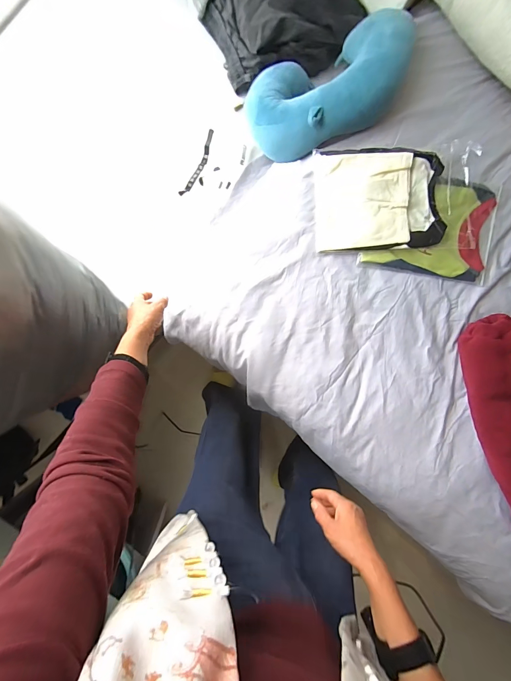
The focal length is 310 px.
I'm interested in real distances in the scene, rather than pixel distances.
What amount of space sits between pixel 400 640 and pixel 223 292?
0.60 m

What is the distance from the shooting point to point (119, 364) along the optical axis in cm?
43.0

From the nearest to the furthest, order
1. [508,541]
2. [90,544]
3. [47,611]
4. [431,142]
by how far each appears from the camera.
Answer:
[47,611], [90,544], [431,142], [508,541]

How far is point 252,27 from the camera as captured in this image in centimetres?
66.9

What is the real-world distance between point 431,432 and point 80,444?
0.72 metres

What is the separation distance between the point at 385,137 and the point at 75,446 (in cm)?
77.8

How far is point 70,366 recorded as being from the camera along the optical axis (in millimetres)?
629

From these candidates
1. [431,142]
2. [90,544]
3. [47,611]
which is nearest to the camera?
[47,611]

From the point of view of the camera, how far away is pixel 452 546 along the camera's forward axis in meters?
0.78

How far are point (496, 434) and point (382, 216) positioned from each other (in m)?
0.52

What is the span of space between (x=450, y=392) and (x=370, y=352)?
21.3 centimetres

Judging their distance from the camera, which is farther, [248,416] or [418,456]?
[248,416]

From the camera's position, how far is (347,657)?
283 millimetres

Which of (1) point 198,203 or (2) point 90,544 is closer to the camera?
(2) point 90,544

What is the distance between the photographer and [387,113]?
2.078 ft

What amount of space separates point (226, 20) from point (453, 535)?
1334mm

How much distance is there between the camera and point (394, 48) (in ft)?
1.84

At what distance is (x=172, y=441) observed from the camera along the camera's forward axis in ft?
4.92

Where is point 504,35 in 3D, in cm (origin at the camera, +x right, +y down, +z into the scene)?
(45.5, -55.7, 56.5)

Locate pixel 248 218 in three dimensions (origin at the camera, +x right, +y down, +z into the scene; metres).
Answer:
(-0.016, -0.292, 0.739)

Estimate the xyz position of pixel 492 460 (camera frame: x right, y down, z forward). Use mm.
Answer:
(520, 263, 678)

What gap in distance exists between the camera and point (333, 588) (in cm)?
54.8

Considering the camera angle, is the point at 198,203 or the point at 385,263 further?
the point at 198,203
